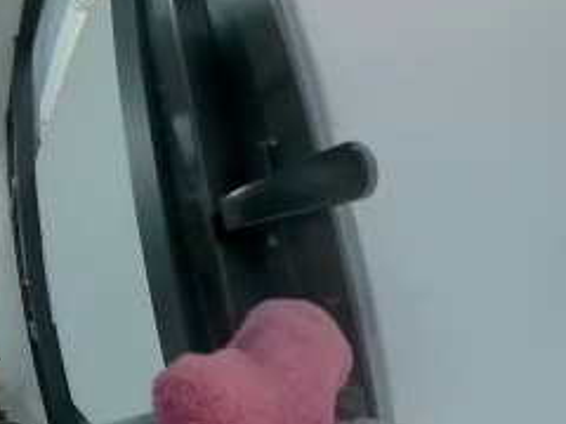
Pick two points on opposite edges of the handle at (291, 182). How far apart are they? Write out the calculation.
Real span ≈ 2.8 cm
Opposite edges: (284, 162), (303, 218)
Apparent span = √((303 − 284)² + (218 − 162)²) = 59 px
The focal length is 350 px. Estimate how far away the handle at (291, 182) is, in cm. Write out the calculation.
Distance = focal length × real span ÷ apparent span = 350 × 2.8 ÷ 59 = 16.6 cm
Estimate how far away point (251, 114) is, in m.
0.26
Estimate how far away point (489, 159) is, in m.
0.16
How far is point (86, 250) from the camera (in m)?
0.89
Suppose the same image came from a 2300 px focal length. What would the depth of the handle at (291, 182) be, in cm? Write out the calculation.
Distance = focal length × real span ÷ apparent span = 2300 × 2.8 ÷ 59 = 109.2 cm
